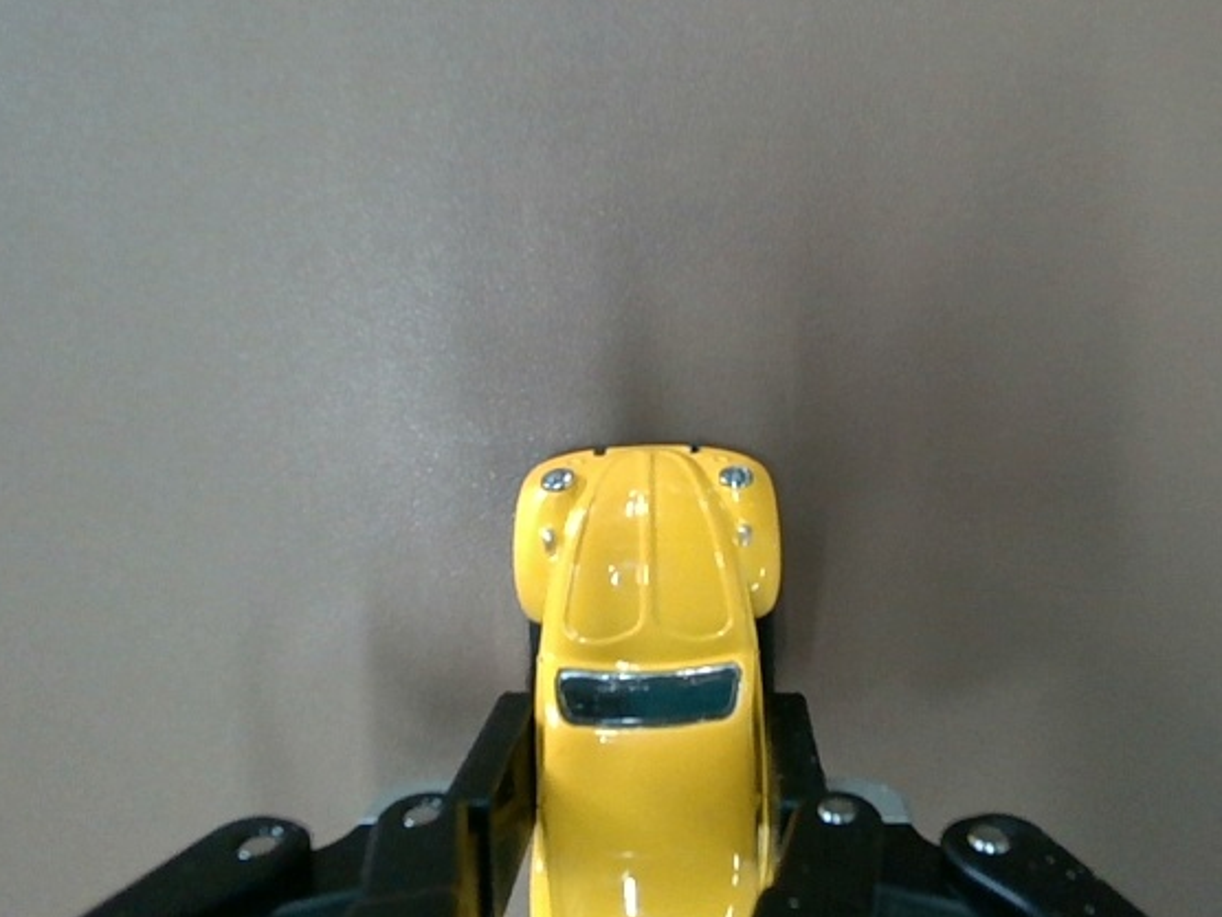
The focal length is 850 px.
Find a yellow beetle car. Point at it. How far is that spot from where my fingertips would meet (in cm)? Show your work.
Where the fingertips would meet: pixel (650, 738), depth: about 16.4 cm
Yellow beetle car: pixel (645, 544), depth: about 14.6 cm
Forward = object depth - fingertip depth = 14.6 - 16.4 = -1.8 cm
Right of the fingertips: about 0.0 cm
Down from the fingertips: about -4.0 cm
Distance = sqrt(forward^2 + right^2 + down^2) = sqrt((-1.8)^2 + 0.0^2 + (-4.0)^2) = 4.4 cm
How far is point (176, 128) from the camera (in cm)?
16.0
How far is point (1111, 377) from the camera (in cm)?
17.3
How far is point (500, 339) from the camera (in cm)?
16.6
